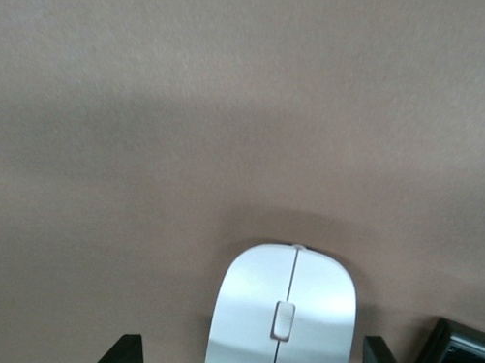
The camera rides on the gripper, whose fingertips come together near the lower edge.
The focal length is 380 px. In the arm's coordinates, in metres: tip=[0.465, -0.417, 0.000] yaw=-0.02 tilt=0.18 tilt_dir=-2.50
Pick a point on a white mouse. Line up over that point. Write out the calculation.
White mouse: pixel (280, 347)
Going straight down, the gripper lands at: (253, 361)
Error right in the image: about 0.015 m
Error up in the image: about 0.017 m
Image right, in the arm's axes = (cos(yaw), sin(yaw)) = (cos(-0.02), sin(-0.02)) = (1.000, -0.020)
Image up, in the arm's axes = (-sin(yaw), cos(yaw)) = (0.020, 1.000)
Move = error right * image right + error up * image up = 0.015 * (1.000, -0.020) + 0.017 * (0.020, 1.000) = (0.015, 0.017) m
New position = tip + move = (0.465, -0.417) + (0.015, 0.017) = (0.480, -0.400) m
Distance to move = sqrt(0.015^2 + 0.017^2) = 0.023 m
Lined up before moving (within 0.02 m)? 0.023 >= 0.02, so no
